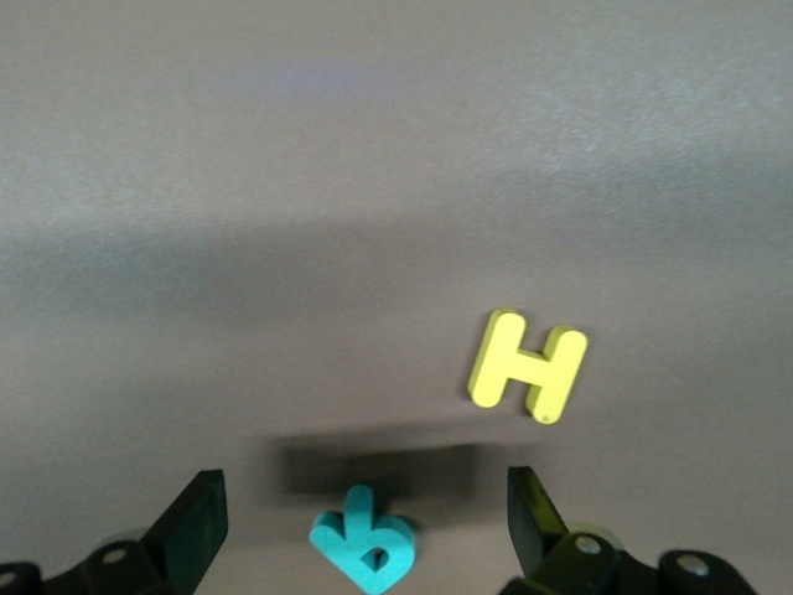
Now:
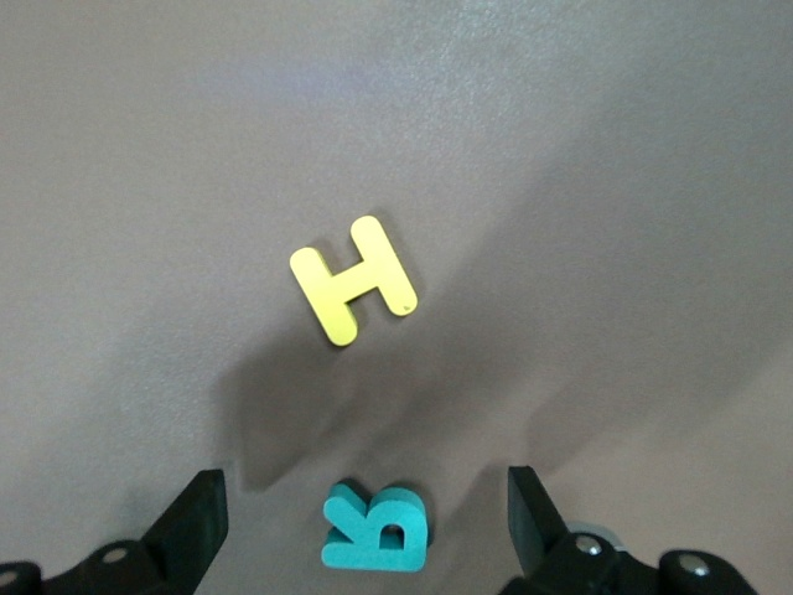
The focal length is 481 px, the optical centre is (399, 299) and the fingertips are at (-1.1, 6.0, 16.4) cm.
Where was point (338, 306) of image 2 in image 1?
[499, 376]
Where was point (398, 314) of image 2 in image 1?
[535, 417]
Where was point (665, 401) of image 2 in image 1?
out of view
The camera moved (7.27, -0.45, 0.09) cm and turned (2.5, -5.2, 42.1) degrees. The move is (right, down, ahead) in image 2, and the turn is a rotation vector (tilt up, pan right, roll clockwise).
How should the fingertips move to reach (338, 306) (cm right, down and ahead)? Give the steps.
Match in image 1: (499, 376)
Lens distortion: small
Corrected for the turn = (499, 376) rotated by (-2.5, 5.2, -42.1) degrees = (577, 293)
Disparity in x = 577 - 338 = 239 px
Pixels from centre = 577 - 399 = 178 px
Depth = (focal length · move right - pixels from centre · move ahead) / disparity = (481 · 7.27 - 178 · 0.09) / 239 = (3496.87 - 16.02) / 239 = 3480.85 / 239 = 14.6 cm
Right of the camera = (x - centre x) · depth / focal length = (338 - 399) · 14.6 / 481 = -1.9 cm
Down from the camera = (y - centre y) · depth / focal length = (306 - 299) · 14.6 / 481 = 0.2 cm
From the fingertips = (right, down, depth) - fingertips = (-1.9, 0.2, 14.6) - (-1.1, 6.0, 16.4) = (-0.8, -5.8, -1.8) cm
Between the fingers? no
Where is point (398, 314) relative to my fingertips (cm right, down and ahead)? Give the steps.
Match in image 1: (535, 417)
Lens distortion: small
Corrected for the turn = (535, 417) rotated by (-2.5, 5.2, -42.1) degrees = (635, 299)
Disparity in x = 635 - 398 = 237 px
Pixels from centre = 635 - 399 = 236 px
Depth = (focal length · move right - pixels from centre · move ahead) / disparity = (481 · 7.27 - 236 · 0.09) / 237 = (3496.87 - 21.24) / 237 = 3475.63 / 237 = 14.7 cm
Right of the camera = (x - centre x) · depth / focal length = (398 - 399) · 14.7 / 481 = 0.0 cm
Down from the camera = (y - centre y) · depth / focal length = (314 - 299) · 14.7 / 481 = 0.5 cm
From the fingertips = (right, down, depth) - fingertips = (0.0, 0.5, 14.7) - (-1.1, 6.0, 16.4) = (1.1, -5.5, -1.7) cm
Between the fingers? no
